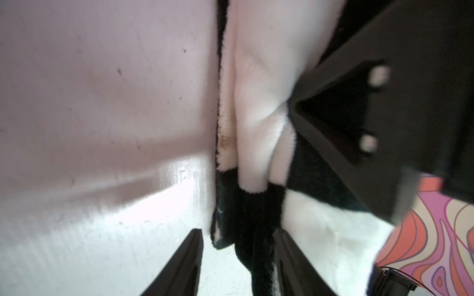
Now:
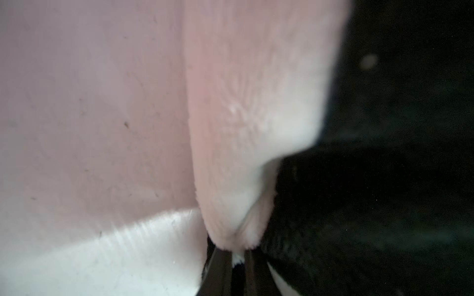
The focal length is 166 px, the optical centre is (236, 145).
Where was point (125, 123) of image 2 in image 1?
[118, 69]
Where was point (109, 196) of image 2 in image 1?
[92, 139]
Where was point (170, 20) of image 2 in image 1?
out of view
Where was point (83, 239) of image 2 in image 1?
[55, 184]
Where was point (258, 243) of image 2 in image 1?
moved
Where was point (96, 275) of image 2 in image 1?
[61, 228]
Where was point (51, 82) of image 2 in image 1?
[57, 15]
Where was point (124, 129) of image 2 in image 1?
[118, 74]
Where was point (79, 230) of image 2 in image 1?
[53, 172]
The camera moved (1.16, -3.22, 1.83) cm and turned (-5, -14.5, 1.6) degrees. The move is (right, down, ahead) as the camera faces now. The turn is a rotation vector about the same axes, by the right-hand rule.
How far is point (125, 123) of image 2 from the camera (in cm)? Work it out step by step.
In image 1: (118, 69)
Lens distortion: small
Without the rotation = (118, 69) rotated by (5, 14.5, -1.6) degrees = (167, 65)
Parallax in y = 65 - 123 = -58 px
Pixels from centre = 65 - 145 = -80 px
Depth = (focal length * move down - pixels from centre * move ahead) / parallax = (166 * (-3.22) - (-80) * 1.83) / (-58) = (-534.52 - (-146.4)) / (-58) = -388.12 / (-58) = 6.7 cm
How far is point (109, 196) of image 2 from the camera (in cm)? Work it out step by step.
In image 1: (92, 139)
Lens distortion: small
Without the rotation = (92, 139) rotated by (5, 14.5, -1.6) degrees = (153, 129)
Parallax in y = 129 - 196 = -67 px
Pixels from centre = 129 - 145 = -16 px
Depth = (focal length * move down - pixels from centre * move ahead) / parallax = (166 * (-3.22) - (-16) * 1.83) / (-67) = (-534.52 - (-29.28)) / (-67) = -505.24 / (-67) = 7.5 cm
